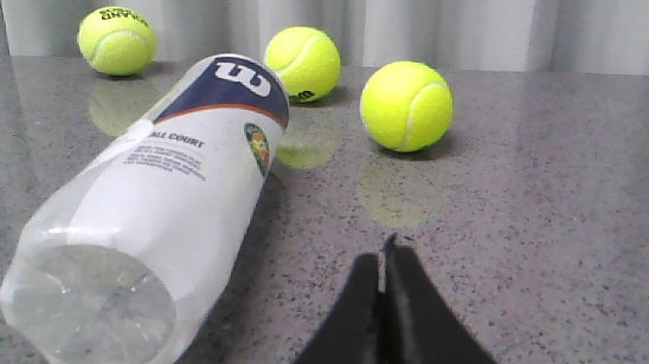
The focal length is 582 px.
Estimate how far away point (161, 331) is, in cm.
20.3
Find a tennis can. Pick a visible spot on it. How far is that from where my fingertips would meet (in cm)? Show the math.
Where the fingertips would meet: at (389, 293), depth ≈ 11.7 cm
Tennis can: at (160, 219), depth ≈ 20.5 cm
Ahead = object depth - fingertip depth = 20.5 - 11.7 = 8.8 cm
Right of the fingertips ≈ -7.8 cm
Down from the fingertips ≈ -0.2 cm
Total distance = √(ahead² + right² + down²) = √(8.8² + (-7.8)² + (-0.2)²) = 11.8 cm
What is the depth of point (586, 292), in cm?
28.0
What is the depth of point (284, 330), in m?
0.246
